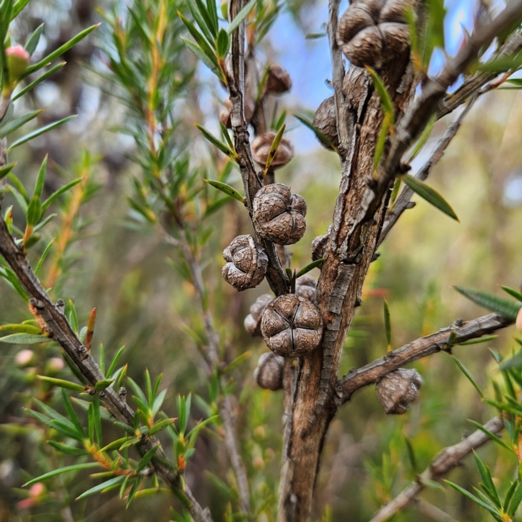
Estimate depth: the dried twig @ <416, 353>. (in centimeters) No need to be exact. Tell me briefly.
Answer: The depth is 8 centimetres.
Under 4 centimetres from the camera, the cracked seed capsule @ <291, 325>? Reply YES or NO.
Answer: NO
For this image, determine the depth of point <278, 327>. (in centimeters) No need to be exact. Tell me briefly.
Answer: That's 7 centimetres.
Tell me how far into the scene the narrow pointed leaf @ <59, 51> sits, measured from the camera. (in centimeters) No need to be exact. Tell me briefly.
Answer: 7 centimetres from the camera.
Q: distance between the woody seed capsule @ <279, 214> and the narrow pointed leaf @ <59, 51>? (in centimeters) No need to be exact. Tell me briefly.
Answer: It comes to 4 centimetres.
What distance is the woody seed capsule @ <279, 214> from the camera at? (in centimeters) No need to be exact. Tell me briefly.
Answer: Estimated at 7 centimetres.
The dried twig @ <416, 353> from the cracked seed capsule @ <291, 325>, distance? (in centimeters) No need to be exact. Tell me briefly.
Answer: roughly 2 centimetres
